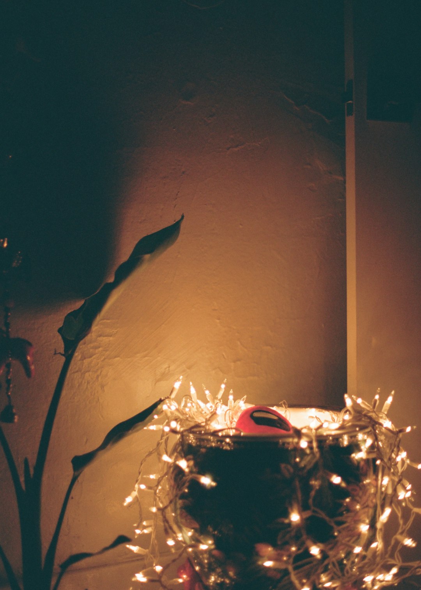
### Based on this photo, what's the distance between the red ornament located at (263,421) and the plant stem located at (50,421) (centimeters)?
27.8 cm

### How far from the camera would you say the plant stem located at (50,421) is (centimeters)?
84.6 cm

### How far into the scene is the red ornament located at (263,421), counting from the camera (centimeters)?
88.2 cm

